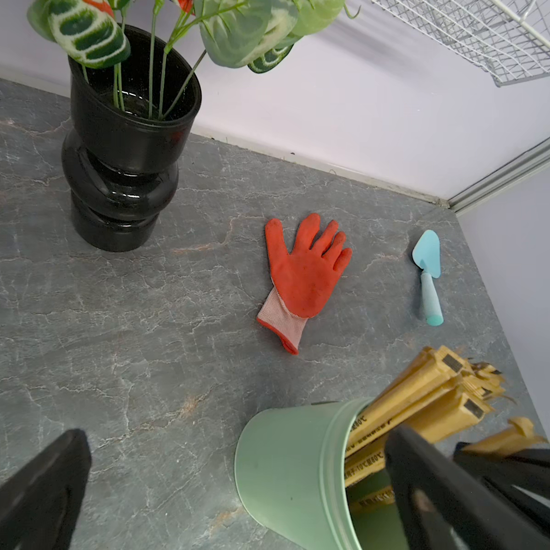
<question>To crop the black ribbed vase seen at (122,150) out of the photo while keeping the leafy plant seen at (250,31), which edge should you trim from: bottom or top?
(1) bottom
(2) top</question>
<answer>1</answer>
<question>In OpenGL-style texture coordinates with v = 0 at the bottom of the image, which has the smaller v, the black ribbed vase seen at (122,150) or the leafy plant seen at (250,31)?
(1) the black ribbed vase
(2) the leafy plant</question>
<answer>1</answer>
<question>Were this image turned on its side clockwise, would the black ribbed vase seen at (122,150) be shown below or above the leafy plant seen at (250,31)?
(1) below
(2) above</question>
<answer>2</answer>
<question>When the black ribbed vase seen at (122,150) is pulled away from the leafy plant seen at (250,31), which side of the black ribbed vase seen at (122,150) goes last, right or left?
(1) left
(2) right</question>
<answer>2</answer>
